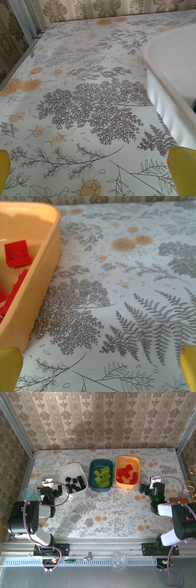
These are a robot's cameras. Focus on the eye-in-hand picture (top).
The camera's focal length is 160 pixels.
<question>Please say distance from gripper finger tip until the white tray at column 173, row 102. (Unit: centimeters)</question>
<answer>roughly 7.2 centimeters</answer>
